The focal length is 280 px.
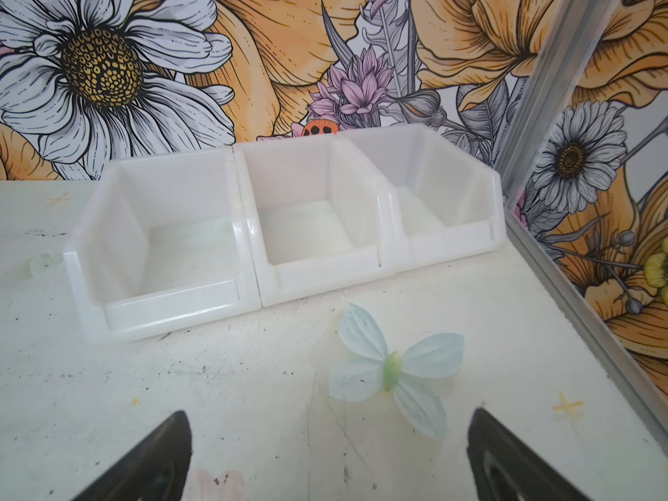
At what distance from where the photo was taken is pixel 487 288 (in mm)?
283

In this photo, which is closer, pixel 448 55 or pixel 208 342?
pixel 208 342

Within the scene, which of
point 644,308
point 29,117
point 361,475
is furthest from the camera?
point 29,117

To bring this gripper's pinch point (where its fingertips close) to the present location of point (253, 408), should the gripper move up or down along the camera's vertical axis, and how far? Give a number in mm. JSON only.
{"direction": "down", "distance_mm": 49}

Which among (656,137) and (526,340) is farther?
(656,137)

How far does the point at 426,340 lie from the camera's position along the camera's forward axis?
0.238m

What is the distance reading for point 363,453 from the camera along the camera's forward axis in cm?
17.8

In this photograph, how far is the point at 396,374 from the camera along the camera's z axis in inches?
8.36

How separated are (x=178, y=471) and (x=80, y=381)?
0.180m

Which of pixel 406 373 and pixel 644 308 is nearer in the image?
pixel 406 373

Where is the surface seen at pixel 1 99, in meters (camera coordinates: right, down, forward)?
(-0.449, -0.190, 0.378)

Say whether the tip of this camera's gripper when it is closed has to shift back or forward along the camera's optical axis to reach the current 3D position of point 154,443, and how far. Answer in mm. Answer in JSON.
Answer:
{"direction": "back", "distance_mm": 19}

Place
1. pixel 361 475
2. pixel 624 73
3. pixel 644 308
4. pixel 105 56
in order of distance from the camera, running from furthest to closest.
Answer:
pixel 105 56 > pixel 624 73 > pixel 644 308 > pixel 361 475

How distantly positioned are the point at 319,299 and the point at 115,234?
0.191m

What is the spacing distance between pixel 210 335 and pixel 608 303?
410 millimetres

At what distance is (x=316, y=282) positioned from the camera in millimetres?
243

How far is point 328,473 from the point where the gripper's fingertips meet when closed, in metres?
0.106

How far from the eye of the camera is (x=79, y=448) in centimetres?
16.8

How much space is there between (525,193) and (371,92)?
0.268 meters

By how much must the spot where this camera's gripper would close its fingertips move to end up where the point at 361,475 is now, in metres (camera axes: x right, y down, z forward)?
(0.018, 0.076, 0.076)

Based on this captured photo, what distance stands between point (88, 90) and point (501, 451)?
1.761 feet

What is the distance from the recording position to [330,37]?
1.174ft

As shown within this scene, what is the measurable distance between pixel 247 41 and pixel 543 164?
0.428 metres

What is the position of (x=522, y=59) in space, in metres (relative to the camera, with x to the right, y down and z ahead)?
(0.248, -0.235, 0.382)

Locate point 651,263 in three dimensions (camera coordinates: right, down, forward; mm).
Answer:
(306, 12, 274)

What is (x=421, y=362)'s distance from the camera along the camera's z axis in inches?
8.86

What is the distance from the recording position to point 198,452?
172mm
